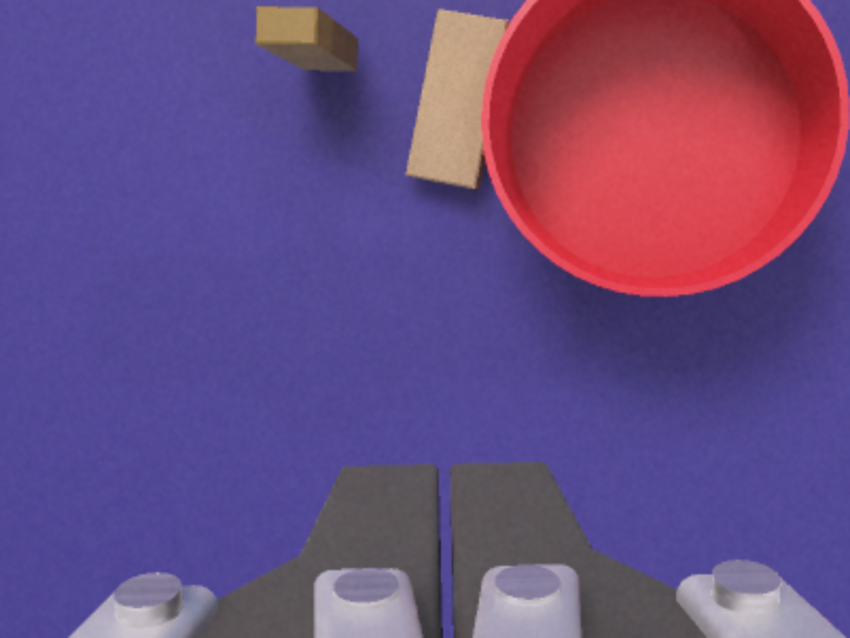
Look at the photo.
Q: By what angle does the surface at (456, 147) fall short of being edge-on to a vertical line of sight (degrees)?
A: 90
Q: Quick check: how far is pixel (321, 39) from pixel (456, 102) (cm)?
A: 6
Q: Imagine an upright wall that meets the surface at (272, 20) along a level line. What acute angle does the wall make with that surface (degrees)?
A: 88
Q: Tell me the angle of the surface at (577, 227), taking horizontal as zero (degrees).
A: 0
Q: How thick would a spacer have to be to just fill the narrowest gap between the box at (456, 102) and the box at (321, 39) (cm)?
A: 3
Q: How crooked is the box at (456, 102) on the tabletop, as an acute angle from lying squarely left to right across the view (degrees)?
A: 79
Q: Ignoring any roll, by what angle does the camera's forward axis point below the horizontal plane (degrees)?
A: 78
